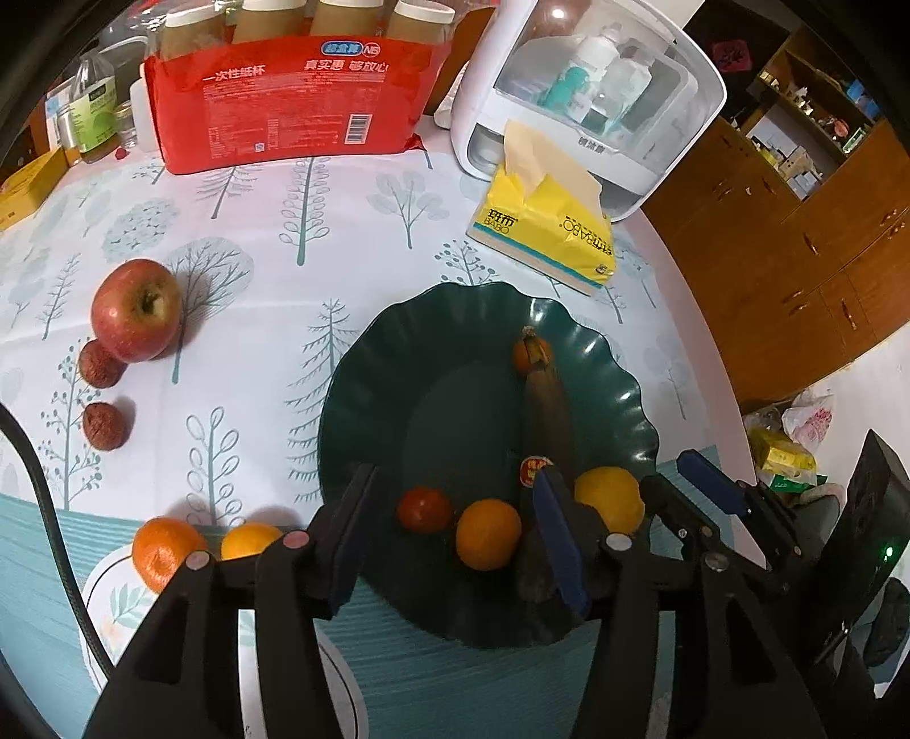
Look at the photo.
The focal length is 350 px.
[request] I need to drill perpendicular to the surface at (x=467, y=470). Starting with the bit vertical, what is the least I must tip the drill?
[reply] 3°
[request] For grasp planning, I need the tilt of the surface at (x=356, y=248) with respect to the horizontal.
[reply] 0°
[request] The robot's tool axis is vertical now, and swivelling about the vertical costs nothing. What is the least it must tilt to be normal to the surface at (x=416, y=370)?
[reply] 21°
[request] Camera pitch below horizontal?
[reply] 58°
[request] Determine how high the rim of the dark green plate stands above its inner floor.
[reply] 0.02 meters
